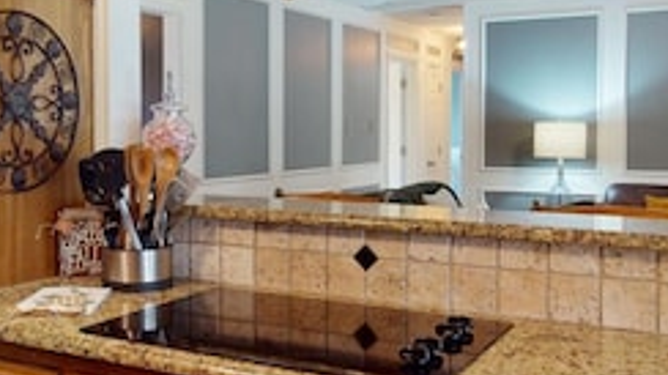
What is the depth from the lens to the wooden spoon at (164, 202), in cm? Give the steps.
Edge pixels: (171, 147), (157, 246)
True span across the line of sight ~ 25.5 cm
Apparent span = sqrt((171 - 157)**2 + (246 - 147)**2) = 100 px
Focal length ~ 810 px
Depth = focal length * true span / apparent span = 810 * 25.5 / 100 = 206.6 cm
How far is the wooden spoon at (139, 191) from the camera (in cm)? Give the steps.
Edge pixels: (140, 145), (140, 238)
True span across the line of sight ~ 23.4 cm
Apparent span = 238 - 145 = 93 px
Depth = focal length * true span / apparent span = 810 * 23.4 / 93 = 203.8 cm
